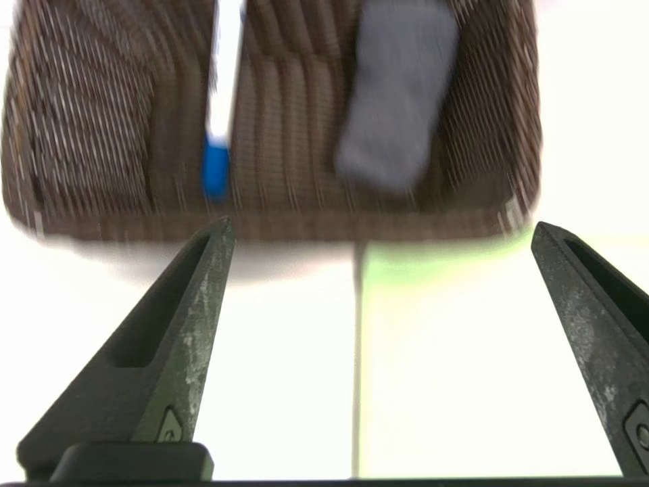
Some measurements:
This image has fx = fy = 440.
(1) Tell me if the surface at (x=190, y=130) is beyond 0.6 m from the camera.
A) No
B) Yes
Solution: A) No
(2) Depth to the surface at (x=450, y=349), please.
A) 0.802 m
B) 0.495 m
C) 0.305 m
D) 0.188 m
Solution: C) 0.305 m
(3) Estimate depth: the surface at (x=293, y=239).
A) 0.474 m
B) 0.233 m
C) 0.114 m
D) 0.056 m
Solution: B) 0.233 m
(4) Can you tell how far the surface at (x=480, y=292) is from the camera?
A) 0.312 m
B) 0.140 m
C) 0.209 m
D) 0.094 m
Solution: A) 0.312 m
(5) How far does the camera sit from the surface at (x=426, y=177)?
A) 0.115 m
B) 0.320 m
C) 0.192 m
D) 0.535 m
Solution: B) 0.320 m
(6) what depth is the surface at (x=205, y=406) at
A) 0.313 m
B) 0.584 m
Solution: A) 0.313 m
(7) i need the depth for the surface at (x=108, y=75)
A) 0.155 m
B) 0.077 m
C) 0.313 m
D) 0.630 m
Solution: C) 0.313 m
